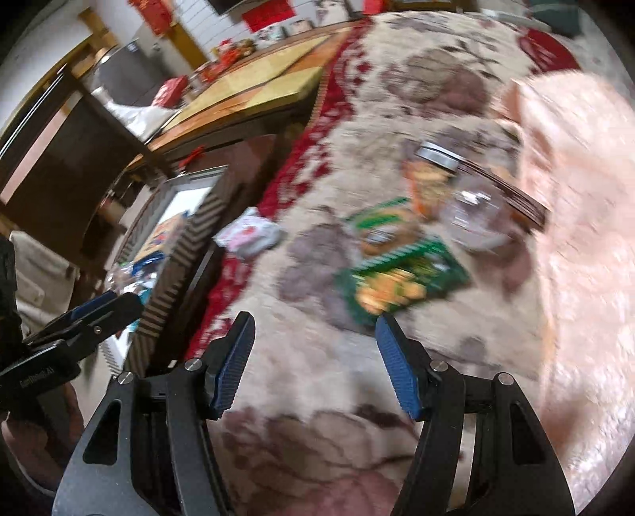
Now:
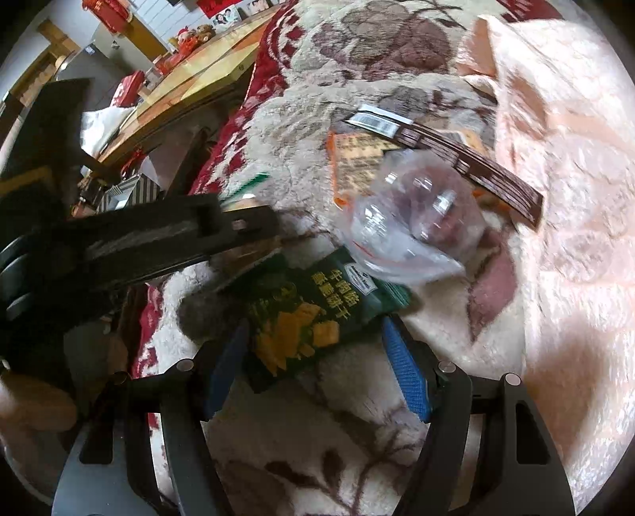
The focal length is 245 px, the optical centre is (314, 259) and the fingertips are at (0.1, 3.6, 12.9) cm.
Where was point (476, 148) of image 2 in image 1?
[505, 177]
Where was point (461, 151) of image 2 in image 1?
[496, 180]
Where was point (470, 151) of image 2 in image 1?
[502, 180]
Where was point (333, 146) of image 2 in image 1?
[408, 169]
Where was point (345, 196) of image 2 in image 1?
[424, 203]
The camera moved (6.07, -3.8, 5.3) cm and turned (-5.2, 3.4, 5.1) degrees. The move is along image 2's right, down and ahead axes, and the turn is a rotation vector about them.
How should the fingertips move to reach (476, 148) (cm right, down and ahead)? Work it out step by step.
Same point in image 1: (505, 177)
Lens distortion: too large to triangulate
Estimated depth ≈ 12.7 cm
Right of the camera ≈ 11.1 cm
Down from the camera ≈ -7.6 cm
Offset = (right, down, depth) − fingertips = (11.1, -7.6, 12.7) − (0.1, 3.6, 12.9) = (11.0, -11.2, -0.2) cm
Would closing now pinch that exact spot? no
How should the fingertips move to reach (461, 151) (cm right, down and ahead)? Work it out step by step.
Same point in image 1: (496, 180)
Lens distortion: too large to triangulate
Estimated depth ≈ 11.6 cm
Right of the camera ≈ 8.8 cm
Down from the camera ≈ -6.5 cm
Offset = (right, down, depth) − fingertips = (8.8, -6.5, 11.6) − (0.1, 3.6, 12.9) = (8.7, -10.1, -1.3) cm
Would closing now pinch that exact spot? no
